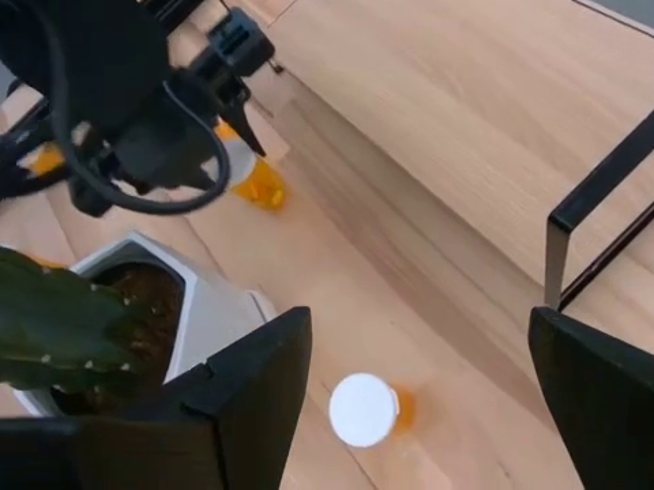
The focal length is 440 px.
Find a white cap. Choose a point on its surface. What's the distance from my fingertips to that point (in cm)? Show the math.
Where the fingertips would meet: at (425, 323), depth ~ 10.9 cm
White cap: at (364, 402), depth ~ 28.5 cm
Ahead = object depth - fingertip depth = 28.5 - 10.9 = 17.6 cm
Right of the fingertips ~ -2.2 cm
Down from the fingertips ~ 8.1 cm
Straight-line distance = sqrt(ahead**2 + right**2 + down**2) = sqrt(17.6**2 + (-2.2)**2 + 8.1**2) = 19.5 cm
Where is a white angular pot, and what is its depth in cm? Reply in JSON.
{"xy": [225, 311], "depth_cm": 30.7}
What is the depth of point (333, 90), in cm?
41.3
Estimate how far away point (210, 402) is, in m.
0.06
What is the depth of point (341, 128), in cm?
45.2
